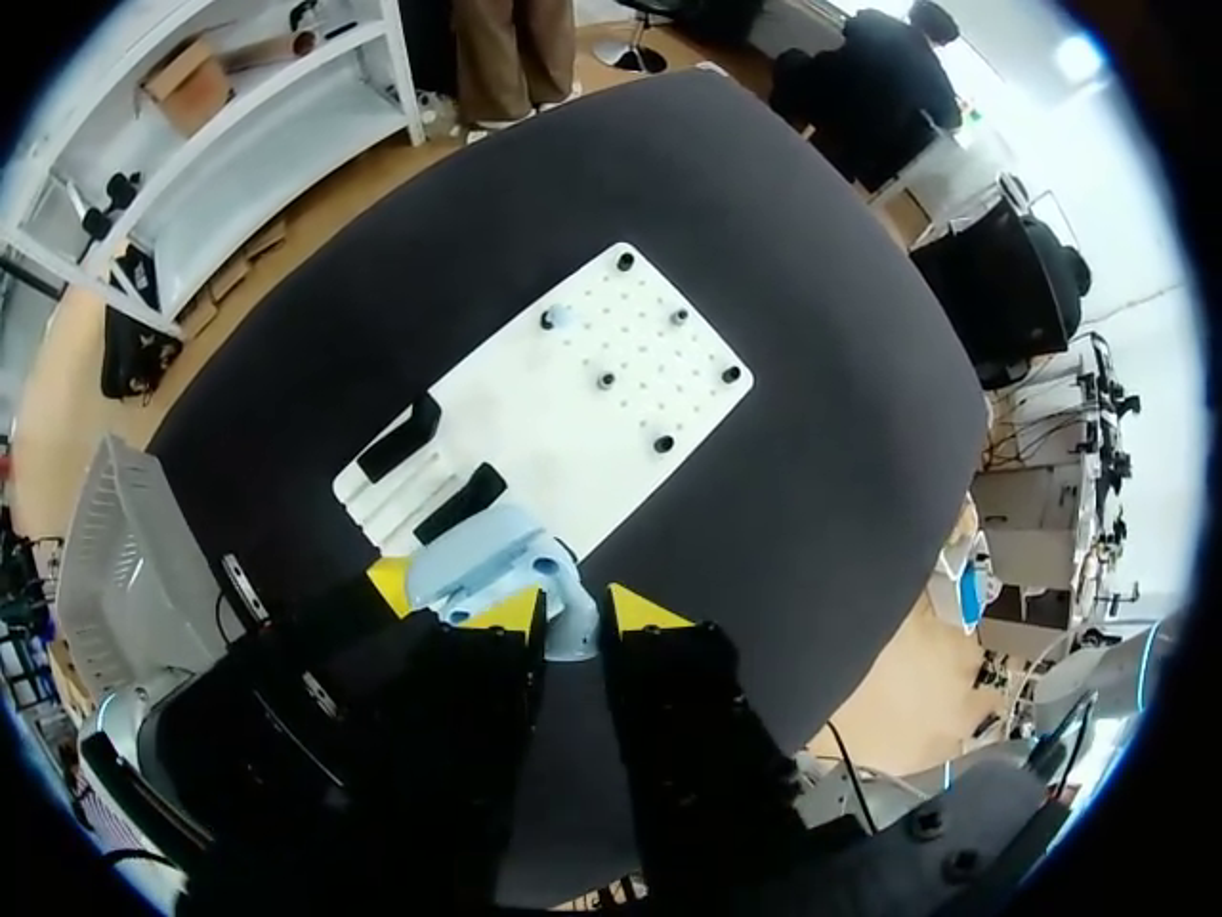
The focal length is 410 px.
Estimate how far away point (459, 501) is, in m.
0.241
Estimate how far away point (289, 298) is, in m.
0.260
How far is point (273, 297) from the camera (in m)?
0.258
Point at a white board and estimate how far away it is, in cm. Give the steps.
Pixel: (531, 409)
Opposite edges: (470, 353), (621, 521)
Span in the image = sqrt((621 - 470)^2 + (521 - 353)^2) = 226 px
Physical span ≈ 15.9 cm
Depth = focal length * physical span / span in the image = 410 * 15.9 / 226 = 28.8 cm
